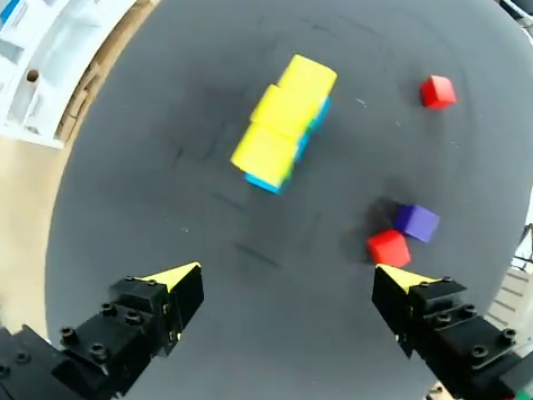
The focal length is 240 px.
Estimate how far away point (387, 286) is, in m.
0.088
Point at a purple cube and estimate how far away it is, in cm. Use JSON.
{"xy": [415, 220], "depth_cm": 20.5}
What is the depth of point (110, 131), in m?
0.241
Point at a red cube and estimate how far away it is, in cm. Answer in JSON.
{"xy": [387, 246], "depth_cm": 20.4}
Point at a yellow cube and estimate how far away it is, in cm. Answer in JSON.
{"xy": [265, 153], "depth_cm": 14.9}
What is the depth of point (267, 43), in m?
0.248
